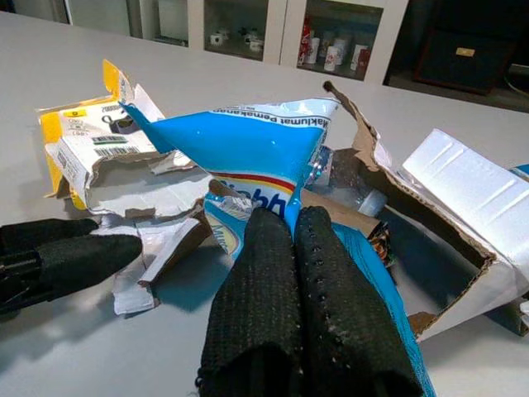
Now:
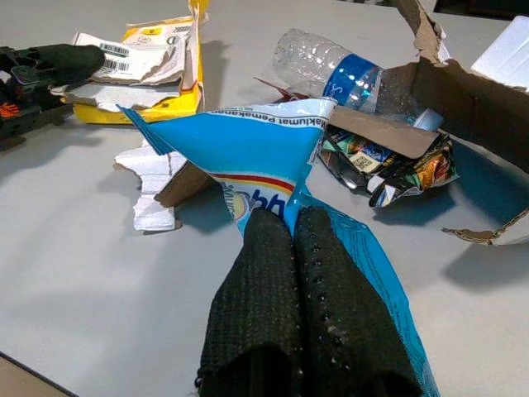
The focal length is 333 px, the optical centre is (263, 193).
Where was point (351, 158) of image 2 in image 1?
hidden
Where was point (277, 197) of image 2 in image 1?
moved
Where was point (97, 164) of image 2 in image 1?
hidden
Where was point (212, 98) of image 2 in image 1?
hidden
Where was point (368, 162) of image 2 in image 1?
hidden
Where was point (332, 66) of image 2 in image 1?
hidden
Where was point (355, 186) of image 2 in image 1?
hidden
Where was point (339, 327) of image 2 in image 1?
on the gripper
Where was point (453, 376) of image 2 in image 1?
out of view
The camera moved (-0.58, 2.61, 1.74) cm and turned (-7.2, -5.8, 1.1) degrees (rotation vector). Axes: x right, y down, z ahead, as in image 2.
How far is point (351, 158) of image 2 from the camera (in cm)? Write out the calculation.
Match in image 1: hidden, so can't triangulate
Depth by eye ~ 23.4 cm
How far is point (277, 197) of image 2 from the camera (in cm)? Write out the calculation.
Match in image 1: it moved, so can't triangulate
Depth by eye ~ 10.3 cm
